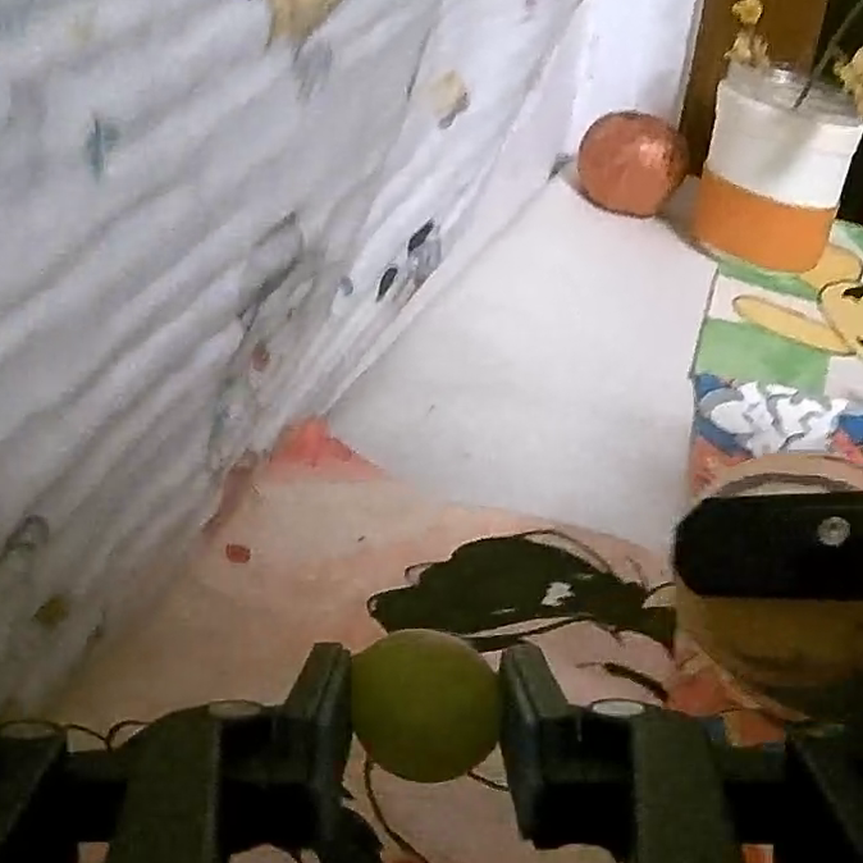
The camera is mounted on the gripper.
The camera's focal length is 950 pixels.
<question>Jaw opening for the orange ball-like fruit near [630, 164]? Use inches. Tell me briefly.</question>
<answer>About 2.5 in, judging by the image.</answer>
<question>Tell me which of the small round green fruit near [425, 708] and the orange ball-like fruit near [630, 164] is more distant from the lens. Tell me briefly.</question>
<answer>The orange ball-like fruit is the farther one.</answer>
